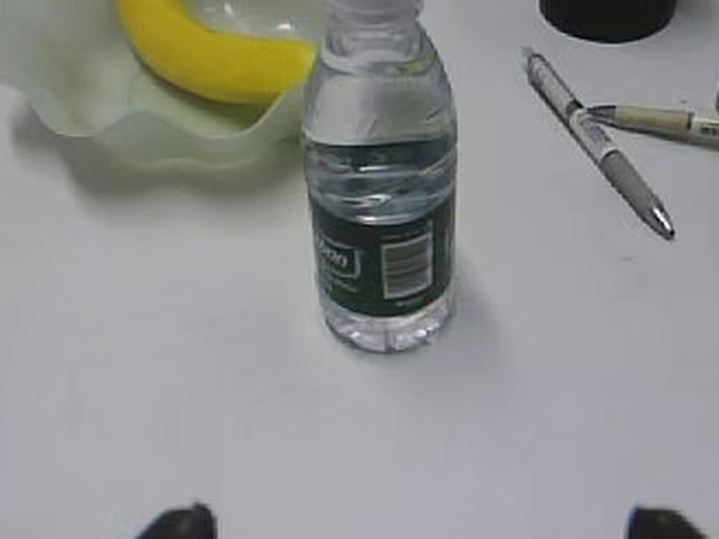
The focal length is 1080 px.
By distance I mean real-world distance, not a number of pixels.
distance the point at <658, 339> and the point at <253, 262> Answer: 7.1 inches
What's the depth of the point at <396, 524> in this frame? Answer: 15.5 inches
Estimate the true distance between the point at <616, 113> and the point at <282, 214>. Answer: 7.0 inches
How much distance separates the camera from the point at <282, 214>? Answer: 20.3 inches
